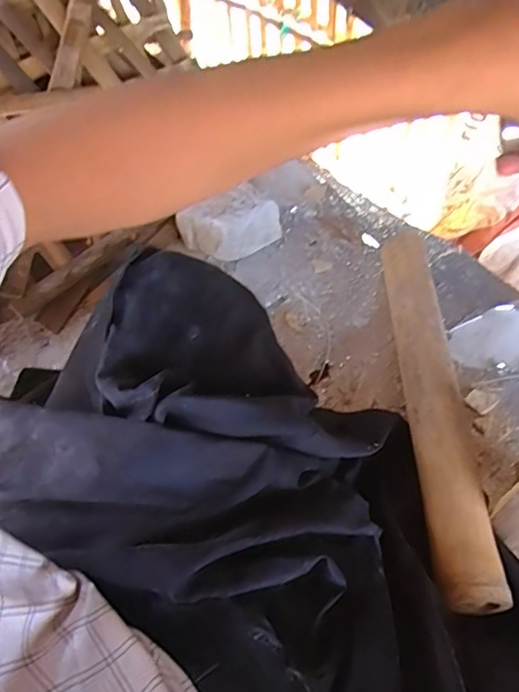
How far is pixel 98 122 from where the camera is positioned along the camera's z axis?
27.6cm

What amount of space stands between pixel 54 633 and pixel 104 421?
173 mm

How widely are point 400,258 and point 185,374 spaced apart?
1.428ft

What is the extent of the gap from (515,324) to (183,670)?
652 mm

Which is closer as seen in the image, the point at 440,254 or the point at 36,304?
the point at 36,304

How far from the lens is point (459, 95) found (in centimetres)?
23.1

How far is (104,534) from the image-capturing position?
45.8 centimetres

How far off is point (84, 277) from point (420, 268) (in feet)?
1.634

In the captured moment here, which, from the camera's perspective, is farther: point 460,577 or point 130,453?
point 460,577

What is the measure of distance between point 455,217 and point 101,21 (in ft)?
3.344

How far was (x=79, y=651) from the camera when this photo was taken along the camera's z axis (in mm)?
378

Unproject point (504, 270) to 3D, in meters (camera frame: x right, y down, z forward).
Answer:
(0.620, -0.192, 1.335)

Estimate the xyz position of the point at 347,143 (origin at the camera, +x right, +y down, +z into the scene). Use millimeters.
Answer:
(318, -731, 1899)

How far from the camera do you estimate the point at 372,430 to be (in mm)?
654

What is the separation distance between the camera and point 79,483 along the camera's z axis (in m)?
0.469

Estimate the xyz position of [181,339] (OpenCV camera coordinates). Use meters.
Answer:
(-0.084, -0.007, 0.563)

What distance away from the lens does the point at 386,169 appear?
1901 mm

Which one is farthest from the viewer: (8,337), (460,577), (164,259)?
(8,337)

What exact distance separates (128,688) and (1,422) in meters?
0.297

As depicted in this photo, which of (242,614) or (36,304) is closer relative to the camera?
(242,614)

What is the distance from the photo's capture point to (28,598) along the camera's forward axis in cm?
37.4

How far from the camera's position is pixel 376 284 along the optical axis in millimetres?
837

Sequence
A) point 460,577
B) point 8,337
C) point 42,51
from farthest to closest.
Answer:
point 42,51
point 8,337
point 460,577
